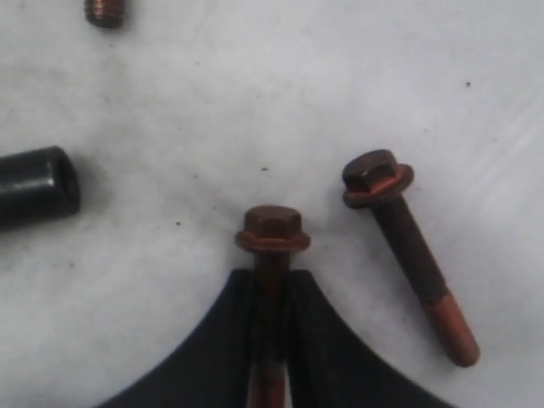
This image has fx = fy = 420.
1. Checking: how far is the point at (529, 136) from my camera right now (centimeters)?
Around 13.4 centimetres.
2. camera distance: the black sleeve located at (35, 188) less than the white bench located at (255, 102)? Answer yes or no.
Yes.
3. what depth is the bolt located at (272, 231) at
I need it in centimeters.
Its depth is about 10.7 centimetres.
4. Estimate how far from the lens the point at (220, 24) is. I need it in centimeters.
I'd say 11.2 centimetres.
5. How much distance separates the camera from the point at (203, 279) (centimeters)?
11.8 centimetres, roughly.
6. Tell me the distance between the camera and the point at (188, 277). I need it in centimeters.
Its depth is about 11.7 centimetres.
